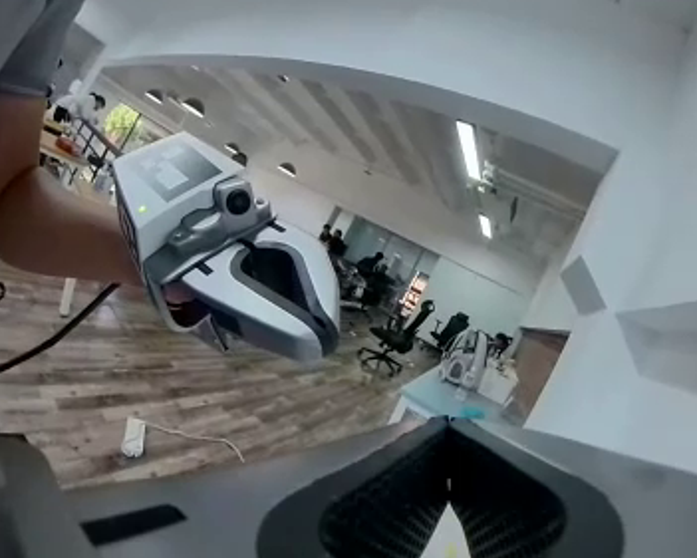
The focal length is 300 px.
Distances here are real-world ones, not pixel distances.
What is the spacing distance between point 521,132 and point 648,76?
67.2 cm

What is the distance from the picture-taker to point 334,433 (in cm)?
222.6

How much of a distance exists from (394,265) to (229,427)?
4398 millimetres

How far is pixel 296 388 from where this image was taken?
2688 mm

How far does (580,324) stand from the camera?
0.963 m

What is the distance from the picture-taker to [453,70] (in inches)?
46.34

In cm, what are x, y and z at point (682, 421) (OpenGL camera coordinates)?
(66.1, -31.8, -32.6)

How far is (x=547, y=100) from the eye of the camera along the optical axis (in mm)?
939

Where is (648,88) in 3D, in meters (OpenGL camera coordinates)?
(1.198, 0.862, -0.707)

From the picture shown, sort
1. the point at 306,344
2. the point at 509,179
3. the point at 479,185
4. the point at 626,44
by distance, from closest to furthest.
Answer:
the point at 306,344
the point at 626,44
the point at 509,179
the point at 479,185

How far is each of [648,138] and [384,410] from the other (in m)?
3.106

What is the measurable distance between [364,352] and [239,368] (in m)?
2.406

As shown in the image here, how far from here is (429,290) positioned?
548.7cm

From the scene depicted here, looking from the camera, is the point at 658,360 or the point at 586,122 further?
the point at 586,122

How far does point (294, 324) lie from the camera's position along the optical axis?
0.190 metres

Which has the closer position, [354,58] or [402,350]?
[354,58]

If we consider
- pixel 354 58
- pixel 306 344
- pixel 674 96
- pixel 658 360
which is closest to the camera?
pixel 306 344

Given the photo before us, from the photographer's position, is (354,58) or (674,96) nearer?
(674,96)

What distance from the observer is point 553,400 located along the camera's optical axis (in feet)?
2.950

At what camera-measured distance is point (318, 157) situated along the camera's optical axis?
629.6cm

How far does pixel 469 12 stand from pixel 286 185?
564.7 centimetres

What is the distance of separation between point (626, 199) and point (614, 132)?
336mm

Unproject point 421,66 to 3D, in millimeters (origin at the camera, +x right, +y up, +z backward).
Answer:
(297, 1056, -1266)
